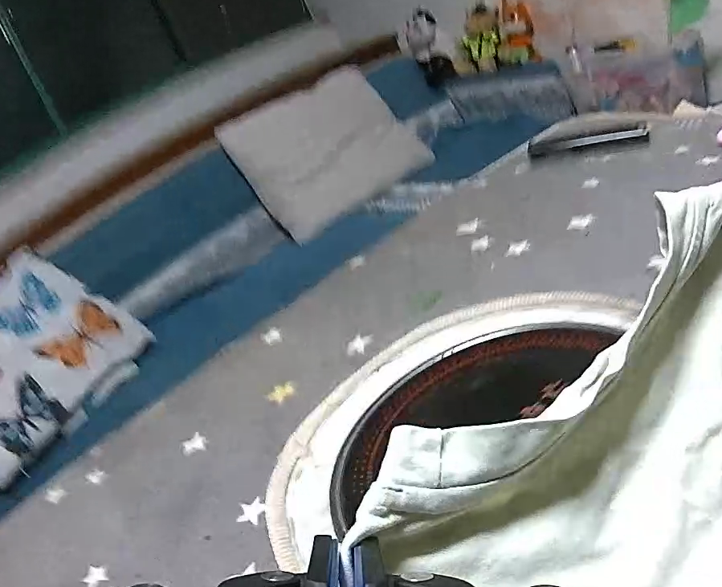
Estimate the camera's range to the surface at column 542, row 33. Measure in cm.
Close to 195.3 cm.
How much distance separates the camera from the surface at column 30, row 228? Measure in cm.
It's about 190.0 cm away.
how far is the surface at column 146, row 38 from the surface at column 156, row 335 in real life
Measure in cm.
Around 160.1 cm.
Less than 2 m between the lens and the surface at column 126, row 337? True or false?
True
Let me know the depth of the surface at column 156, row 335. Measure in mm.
The camera is 1637 mm from the surface at column 156, row 335.
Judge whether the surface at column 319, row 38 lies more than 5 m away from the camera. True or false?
False
